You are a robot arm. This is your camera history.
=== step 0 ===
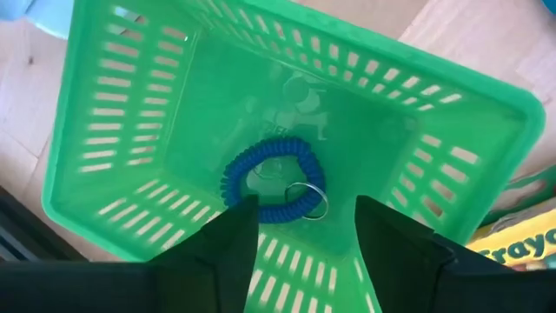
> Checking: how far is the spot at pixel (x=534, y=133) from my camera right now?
Estimated at 2.9 inches.
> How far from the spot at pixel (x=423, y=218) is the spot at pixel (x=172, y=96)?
I get 5.3 inches.
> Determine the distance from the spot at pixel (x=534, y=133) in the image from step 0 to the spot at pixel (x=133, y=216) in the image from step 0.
I'd say 6.1 inches.
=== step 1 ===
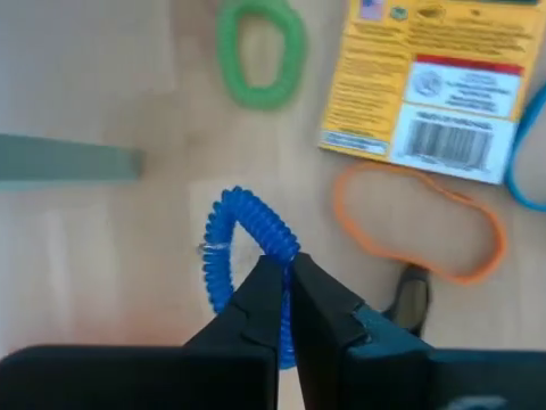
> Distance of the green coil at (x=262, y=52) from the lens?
It's roughly 6.8 inches from the lens.
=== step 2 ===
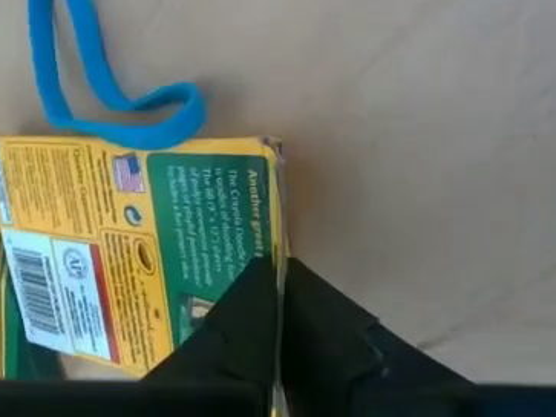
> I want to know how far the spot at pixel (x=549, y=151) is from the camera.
Roughly 3.7 inches.
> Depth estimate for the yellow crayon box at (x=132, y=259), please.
The yellow crayon box at (x=132, y=259) sits about 5.0 inches away.
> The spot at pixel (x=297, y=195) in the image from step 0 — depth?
Roughly 5.9 inches.
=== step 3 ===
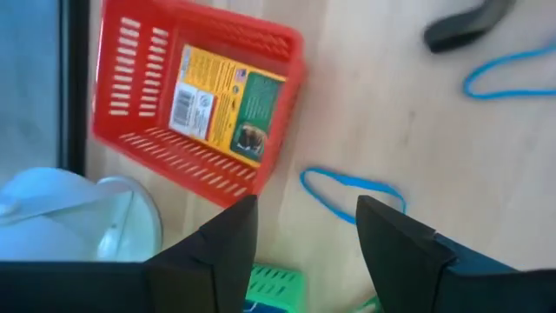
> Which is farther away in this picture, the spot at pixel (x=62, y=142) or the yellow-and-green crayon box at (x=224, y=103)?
The spot at pixel (x=62, y=142) is further away.
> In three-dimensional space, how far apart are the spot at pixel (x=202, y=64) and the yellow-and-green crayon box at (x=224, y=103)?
Around 1.5 inches, point to point.
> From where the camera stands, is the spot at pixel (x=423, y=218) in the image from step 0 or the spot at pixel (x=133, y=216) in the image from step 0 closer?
The nearer one is the spot at pixel (x=423, y=218) in the image from step 0.
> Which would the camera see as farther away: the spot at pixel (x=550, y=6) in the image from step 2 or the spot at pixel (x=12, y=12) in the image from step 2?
The spot at pixel (x=12, y=12) in the image from step 2 lies farther out.
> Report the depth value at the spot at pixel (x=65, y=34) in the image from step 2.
Somewhere near 5.1 inches.
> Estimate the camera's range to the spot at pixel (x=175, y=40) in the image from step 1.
It's about 7.2 inches away.
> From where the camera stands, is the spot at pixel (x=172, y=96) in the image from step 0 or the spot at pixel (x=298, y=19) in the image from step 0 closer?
That would be the spot at pixel (x=298, y=19) in the image from step 0.
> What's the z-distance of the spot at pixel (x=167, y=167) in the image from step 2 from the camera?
Around 4.5 inches.
